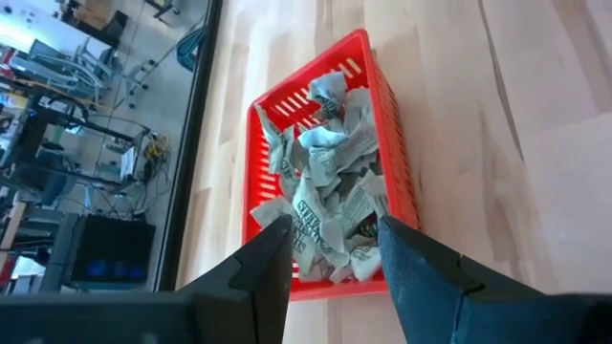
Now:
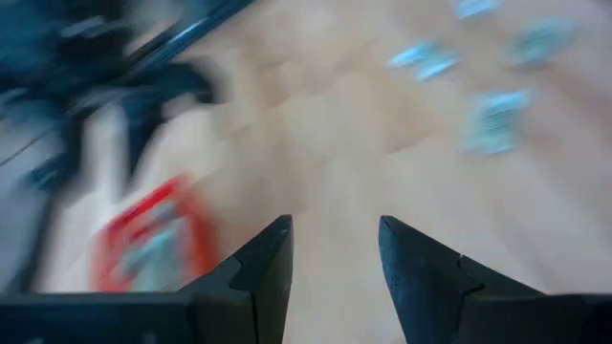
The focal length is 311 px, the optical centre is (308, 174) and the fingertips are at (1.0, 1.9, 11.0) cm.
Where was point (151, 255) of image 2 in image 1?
[310, 161]
